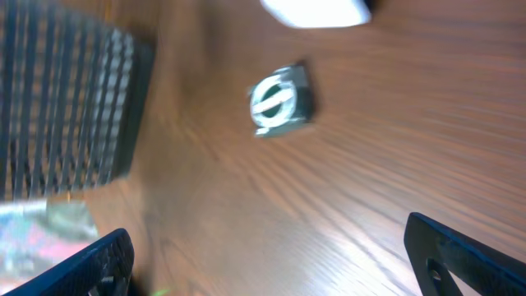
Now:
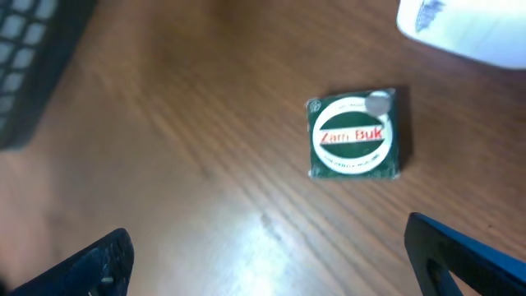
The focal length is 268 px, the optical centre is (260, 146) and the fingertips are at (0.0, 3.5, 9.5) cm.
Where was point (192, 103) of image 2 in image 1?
[204, 113]
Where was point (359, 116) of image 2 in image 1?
[276, 87]
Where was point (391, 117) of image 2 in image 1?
[294, 81]
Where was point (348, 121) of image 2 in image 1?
[272, 92]
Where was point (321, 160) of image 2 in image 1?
[261, 123]
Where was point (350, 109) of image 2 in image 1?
[271, 85]
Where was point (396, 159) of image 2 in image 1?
[301, 107]
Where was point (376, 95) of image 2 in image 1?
[280, 71]
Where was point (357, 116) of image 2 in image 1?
[275, 88]
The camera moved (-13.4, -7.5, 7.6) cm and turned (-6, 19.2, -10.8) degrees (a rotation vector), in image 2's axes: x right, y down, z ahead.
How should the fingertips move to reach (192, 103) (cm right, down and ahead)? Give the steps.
Same point in image 1: (204, 113)
Lens distortion: small
Without the rotation = (204, 113) rotated by (6, -19.2, 10.8) degrees = (109, 56)
Parallax in x = 109 - 192 = -83 px
Pixels from centre = 109 - 260 = -151 px
Depth = (focal length × move right - pixels from centre × move ahead) / parallax = (268 × (-13.4) - (-151) × 7.6) / (-83) = (-3591.2 - (-1147.6)) / (-83) = -2443.6 / (-83) = 29.4 cm
Right of the camera = (x - centre x) × depth / focal length = (192 - 260) × 29.4 / 268 = -7.5 cm
Down from the camera = (y - centre y) × depth / focal length = (103 - 146) × 29.4 / 268 = -4.7 cm
From the fingertips = (right, down, depth) - fingertips = (-7.5, -4.7, 29.4) - (0.0, 3.5, 9.5) = (-7.5, -8.2, 19.9) cm
Would closing now pinch that exact spot? no
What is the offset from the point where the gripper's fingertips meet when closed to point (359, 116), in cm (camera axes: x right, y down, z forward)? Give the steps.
Same point in image 1: (276, 87)
Lens distortion: small
Without the rotation = (276, 87) rotated by (6, -19.2, 10.8) degrees = (198, 50)
Parallax in x = 198 - 359 = -161 px
Pixels from centre = 198 - 260 = -62 px
Depth = (focal length × move right - pixels from centre × move ahead) / parallax = (268 × (-13.4) - (-62) × 7.6) / (-161) = (-3591.2 - (-471.2)) / (-161) = -3120 / (-161) = 19.4 cm
Right of the camera = (x - centre x) × depth / focal length = (359 - 260) × 19.4 / 268 = 7.2 cm
Down from the camera = (y - centre y) × depth / focal length = (116 - 146) × 19.4 / 268 = -2.2 cm
From the fingertips = (right, down, depth) - fingertips = (7.2, -2.2, 19.4) - (0.0, 3.5, 9.5) = (7.2, -5.7, 9.9) cm
Would closing now pinch that exact spot? no
